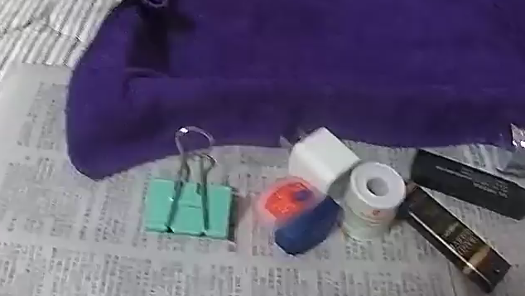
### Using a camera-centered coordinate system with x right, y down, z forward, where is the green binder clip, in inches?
(-1.3, 1.0, 10.2)

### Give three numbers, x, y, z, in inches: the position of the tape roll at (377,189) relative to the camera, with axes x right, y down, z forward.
(2.5, 0.6, 10.0)

